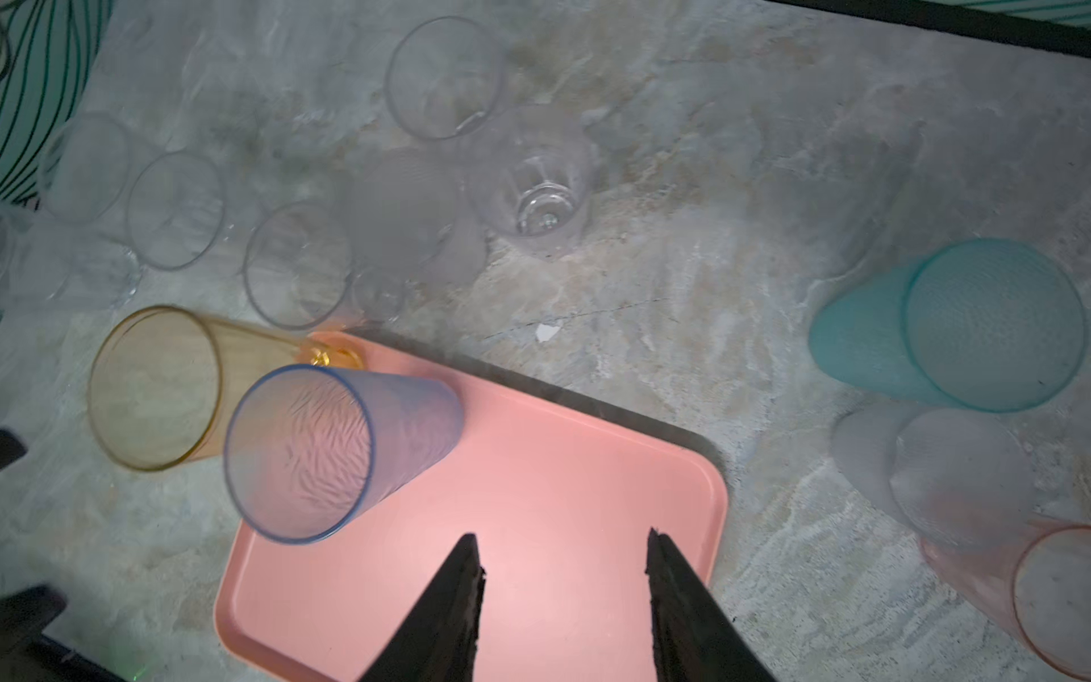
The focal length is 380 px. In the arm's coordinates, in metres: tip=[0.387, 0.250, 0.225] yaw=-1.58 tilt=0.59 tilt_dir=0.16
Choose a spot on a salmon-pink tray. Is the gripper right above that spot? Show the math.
Salmon-pink tray: pixel (558, 484)
Where the gripper would land: (586, 437)
Error right in the image ≈ -0.023 m
Error up in the image ≈ -0.035 m
Image right, in the arm's axes = (cos(yaw), sin(yaw)) = (cos(-1.58), sin(-1.58)) = (-0.009, -1.000)
Image up, in the arm's axes = (-sin(yaw), cos(yaw)) = (1.000, -0.009)
Move = error right · image right + error up · image up = -0.023 · (-0.009, -1.000) + (-0.035) · (1.000, -0.009) = (-0.035, 0.023) m
New position = tip + move = (0.387, 0.250) + (-0.035, 0.023) = (0.352, 0.273) m
Distance to move = √((-0.035)² + 0.023²) = 0.042 m
Lined up (within 0.02 m)? 0.042 ≥ 0.02, so no
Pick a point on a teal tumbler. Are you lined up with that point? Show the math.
Teal tumbler: pixel (915, 335)
Where the gripper would land: (586, 437)
Error right in the image ≈ 0.167 m
Error up in the image ≈ 0.064 m
Image right, in the arm's axes = (cos(yaw), sin(yaw)) = (cos(-1.58), sin(-1.58)) = (-0.009, -1.000)
Image up, in the arm's axes = (-sin(yaw), cos(yaw)) = (1.000, -0.009)
Move = error right · image right + error up · image up = 0.167 · (-0.009, -1.000) + 0.064 · (1.000, -0.009) = (0.062, -0.168) m
New position = tip + move = (0.387, 0.250) + (0.062, -0.168) = (0.449, 0.082) m
Distance to move = √(0.062² + (-0.168)²) = 0.179 m
Lined up (within 0.02 m)? 0.179 ≥ 0.02, so no
